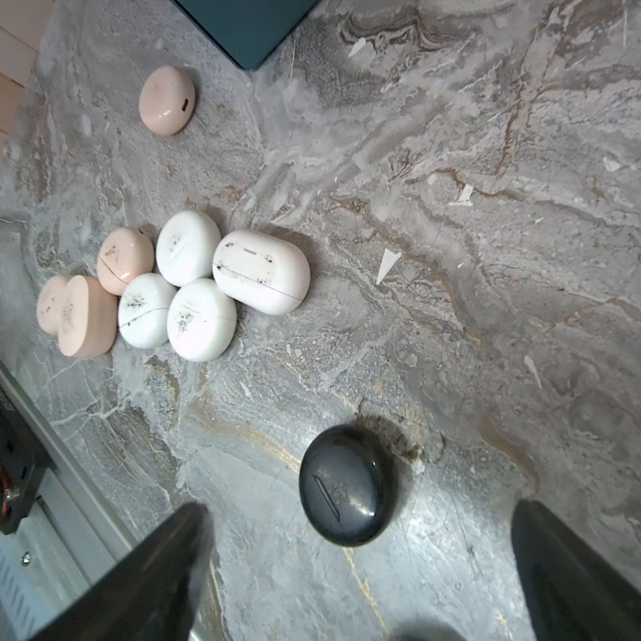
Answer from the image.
### Tell me the distance from the camera to the black case. Measure in inches. Number only.
6.3

### To pick up the black case, how wide is it across, in inches? Number only.
1.8

